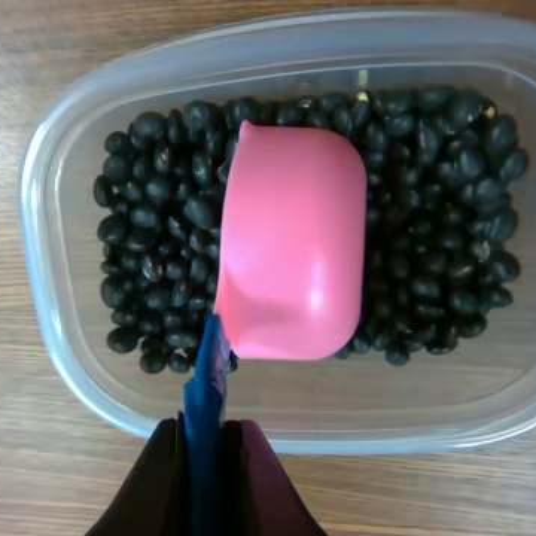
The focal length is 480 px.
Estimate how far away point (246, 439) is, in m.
0.08
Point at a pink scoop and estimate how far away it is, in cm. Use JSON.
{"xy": [294, 209], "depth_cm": 13.4}
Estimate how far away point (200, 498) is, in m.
0.07
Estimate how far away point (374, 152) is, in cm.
14.7
